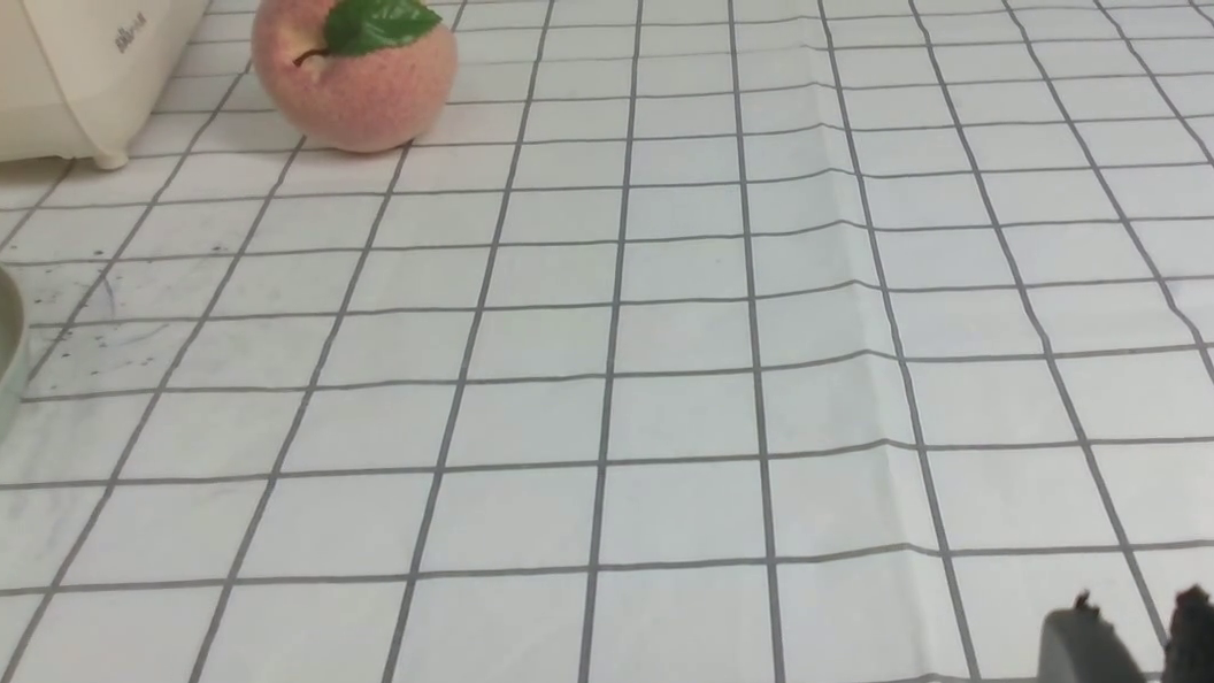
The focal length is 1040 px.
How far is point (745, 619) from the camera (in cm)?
27.1
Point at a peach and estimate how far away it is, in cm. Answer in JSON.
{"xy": [356, 74], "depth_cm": 40.9}
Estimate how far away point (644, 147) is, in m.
0.449
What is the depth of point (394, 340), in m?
0.359
